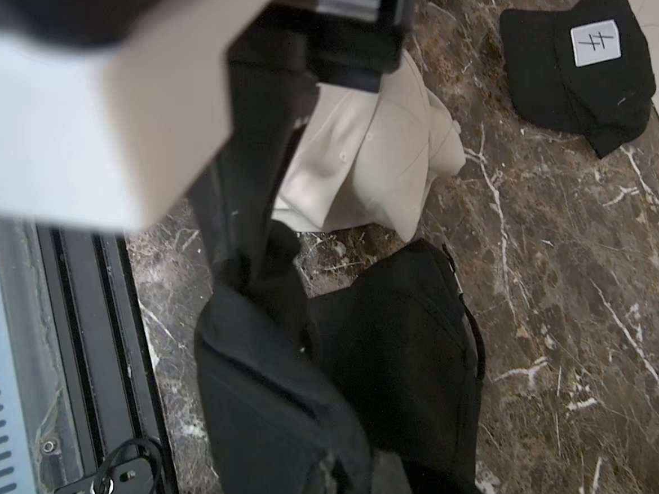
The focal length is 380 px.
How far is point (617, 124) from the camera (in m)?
0.47
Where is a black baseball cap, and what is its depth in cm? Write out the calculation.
Pixel: (579, 67)
Edges: (510, 94), (650, 59)
Size in the image = √((650 − 510)² + (94 − 59)²) = 144 px
Real size ≈ 17.4 cm
Depth = focal length × real size / size in the image = 380 × 17.4 / 144 = 45.9 cm
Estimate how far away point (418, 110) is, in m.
0.33
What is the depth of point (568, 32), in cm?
47.6
